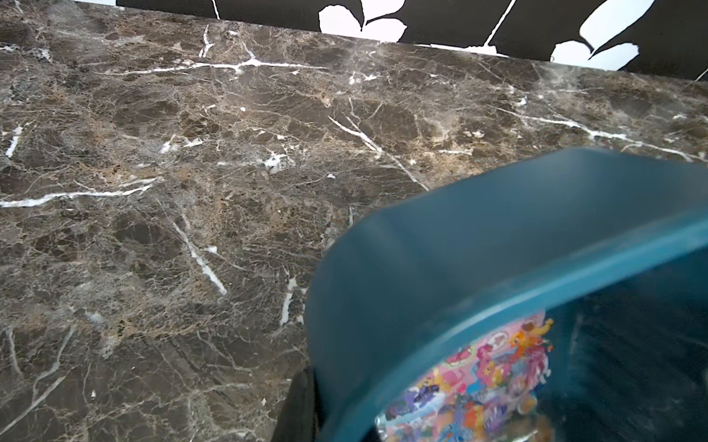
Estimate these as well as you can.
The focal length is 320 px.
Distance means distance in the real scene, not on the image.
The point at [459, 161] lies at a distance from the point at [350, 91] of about 6 in.
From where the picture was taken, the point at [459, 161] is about 15 in away.
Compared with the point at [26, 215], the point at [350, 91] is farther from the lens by 6 in.
